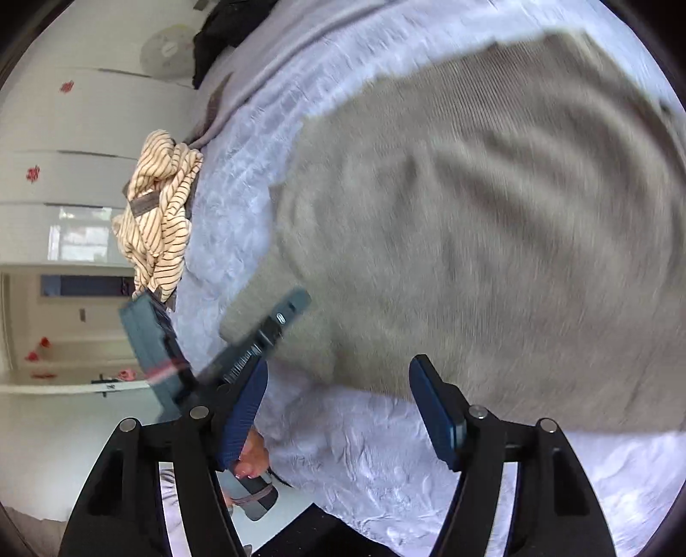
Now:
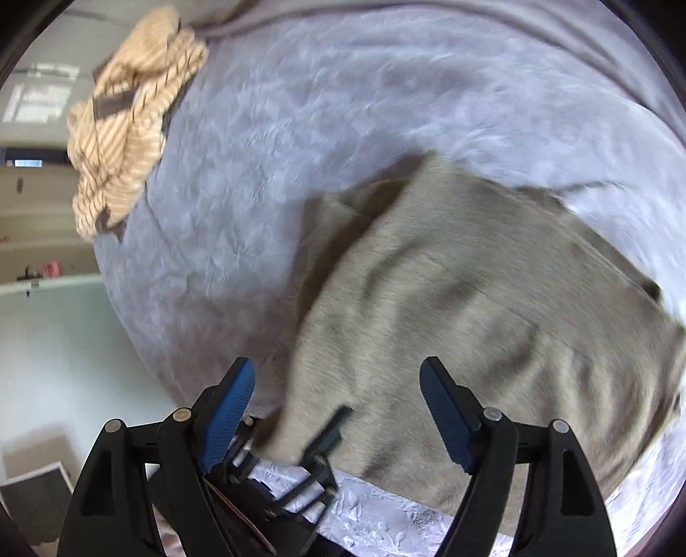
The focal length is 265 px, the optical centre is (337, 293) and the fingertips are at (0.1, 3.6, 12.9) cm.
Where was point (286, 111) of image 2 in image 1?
[249, 160]
